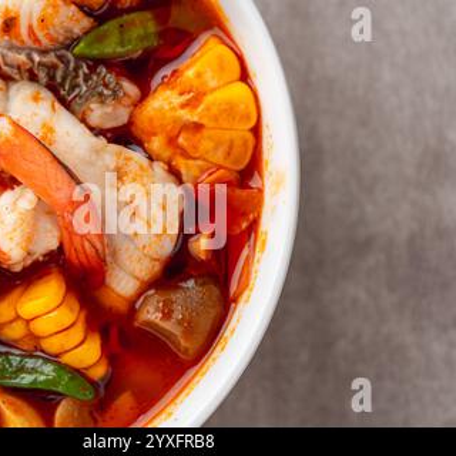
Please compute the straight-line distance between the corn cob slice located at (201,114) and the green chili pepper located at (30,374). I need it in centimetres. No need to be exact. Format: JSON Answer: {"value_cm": 8}
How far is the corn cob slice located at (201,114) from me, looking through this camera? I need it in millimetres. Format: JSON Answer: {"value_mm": 341}
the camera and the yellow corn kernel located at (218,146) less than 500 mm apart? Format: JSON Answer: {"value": true}
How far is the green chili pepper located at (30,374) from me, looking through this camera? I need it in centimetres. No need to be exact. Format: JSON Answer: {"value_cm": 34}
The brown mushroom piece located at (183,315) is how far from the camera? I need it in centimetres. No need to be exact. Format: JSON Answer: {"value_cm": 35}
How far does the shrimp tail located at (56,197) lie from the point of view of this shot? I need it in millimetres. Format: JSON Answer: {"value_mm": 325}
